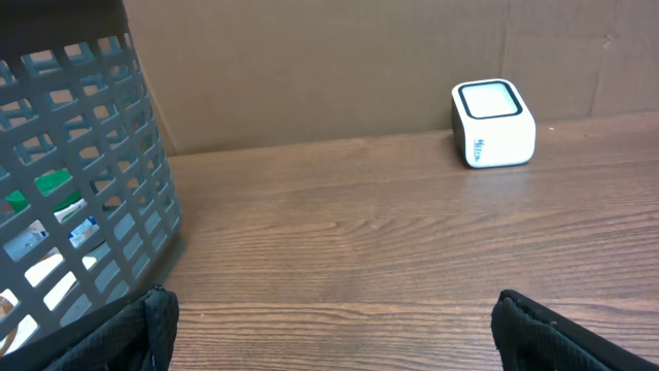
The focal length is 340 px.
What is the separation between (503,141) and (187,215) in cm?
44.8

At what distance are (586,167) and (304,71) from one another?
1.490ft

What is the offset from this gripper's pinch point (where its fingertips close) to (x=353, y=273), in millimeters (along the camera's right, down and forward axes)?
(24, 53, 239)

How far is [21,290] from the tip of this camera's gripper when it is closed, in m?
0.227

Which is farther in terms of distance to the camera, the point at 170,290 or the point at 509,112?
the point at 509,112

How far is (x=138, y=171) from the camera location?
1.032 ft

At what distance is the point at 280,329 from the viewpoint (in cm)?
29.1

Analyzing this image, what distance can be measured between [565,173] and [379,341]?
337 millimetres

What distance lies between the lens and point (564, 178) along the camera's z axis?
41.3 cm

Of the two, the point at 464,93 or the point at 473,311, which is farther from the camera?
the point at 464,93

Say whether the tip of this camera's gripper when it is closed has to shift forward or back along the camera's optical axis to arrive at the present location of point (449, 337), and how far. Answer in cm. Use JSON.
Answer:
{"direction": "forward", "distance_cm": 16.5}

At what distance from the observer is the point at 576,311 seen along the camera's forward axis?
26.2 centimetres

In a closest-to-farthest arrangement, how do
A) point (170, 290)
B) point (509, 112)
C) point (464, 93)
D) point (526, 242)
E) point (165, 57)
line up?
point (526, 242) → point (170, 290) → point (509, 112) → point (464, 93) → point (165, 57)

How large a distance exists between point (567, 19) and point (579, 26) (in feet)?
0.070

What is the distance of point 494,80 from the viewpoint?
1.637ft

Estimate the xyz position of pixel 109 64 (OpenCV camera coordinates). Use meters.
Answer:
(-0.187, -0.103, 0.280)

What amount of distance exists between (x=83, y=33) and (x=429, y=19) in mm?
460

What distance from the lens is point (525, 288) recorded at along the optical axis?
0.287 meters

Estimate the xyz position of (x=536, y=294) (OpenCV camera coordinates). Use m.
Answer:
(0.175, 0.091, 0.281)

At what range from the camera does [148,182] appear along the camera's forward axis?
1.086 feet

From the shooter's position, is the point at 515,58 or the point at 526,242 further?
the point at 515,58

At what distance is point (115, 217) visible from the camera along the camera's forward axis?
0.283m

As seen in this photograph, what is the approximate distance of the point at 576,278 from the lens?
28.8 cm

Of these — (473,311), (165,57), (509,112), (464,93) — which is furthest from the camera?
(165,57)

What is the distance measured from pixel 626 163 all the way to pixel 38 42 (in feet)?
1.996

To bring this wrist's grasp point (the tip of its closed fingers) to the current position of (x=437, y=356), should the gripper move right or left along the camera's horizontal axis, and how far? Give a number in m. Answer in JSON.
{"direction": "right", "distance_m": 0.081}

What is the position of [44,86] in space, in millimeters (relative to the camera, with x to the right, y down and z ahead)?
(-189, -67, 219)
